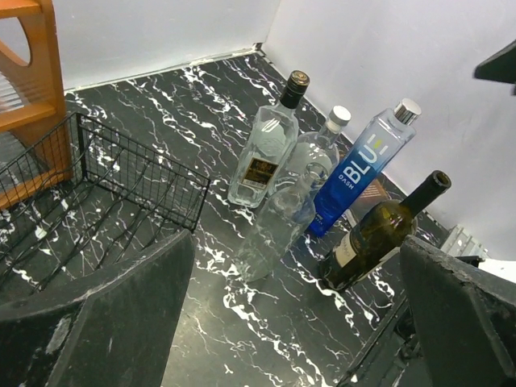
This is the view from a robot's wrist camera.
**Using clock directions with 12 straight ahead, is the blue bottle at (387, 135) nearer 3 o'clock or 9 o'clock for someone in front of the camera facing it?**
9 o'clock

**If the picture were flipped upside down, would the dark wine bottle at (370, 243) be above the blue bottle at (387, 135)?**
yes

